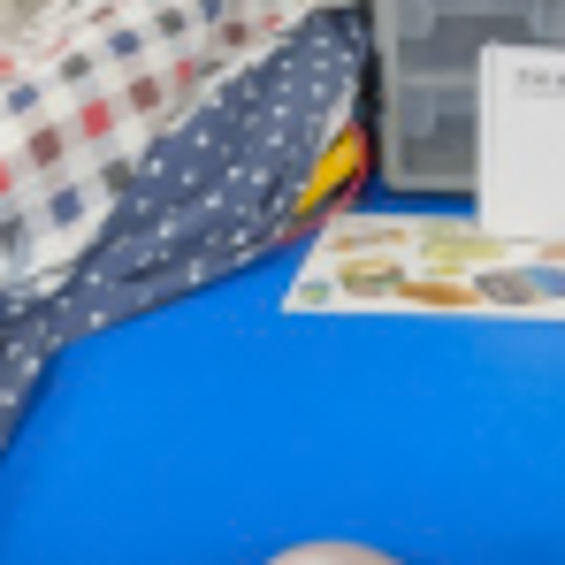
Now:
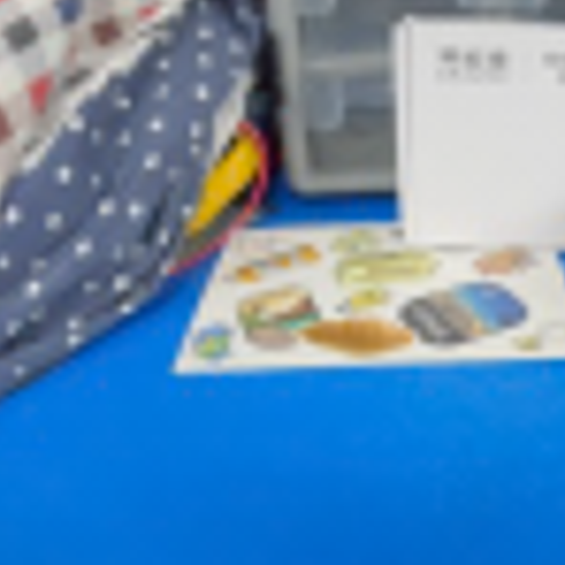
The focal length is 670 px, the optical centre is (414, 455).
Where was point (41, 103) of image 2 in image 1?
[186, 80]
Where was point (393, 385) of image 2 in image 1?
[463, 334]
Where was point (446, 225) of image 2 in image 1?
[516, 220]
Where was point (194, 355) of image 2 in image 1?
[300, 298]
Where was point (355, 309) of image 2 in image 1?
[435, 275]
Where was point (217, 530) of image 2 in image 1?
[313, 417]
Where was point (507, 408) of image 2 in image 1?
[558, 351]
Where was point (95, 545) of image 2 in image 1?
[206, 423]
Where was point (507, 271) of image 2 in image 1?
out of view
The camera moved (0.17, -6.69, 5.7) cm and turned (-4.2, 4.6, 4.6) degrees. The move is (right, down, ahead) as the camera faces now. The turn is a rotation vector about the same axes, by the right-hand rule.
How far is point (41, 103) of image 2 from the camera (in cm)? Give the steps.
Same point in image 1: (186, 80)
Lens distortion: too large to triangulate
Estimated depth ≈ 27.9 cm
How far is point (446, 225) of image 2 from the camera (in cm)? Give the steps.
Same point in image 1: (516, 220)
Lens distortion: too large to triangulate
Estimated depth ≈ 38.6 cm
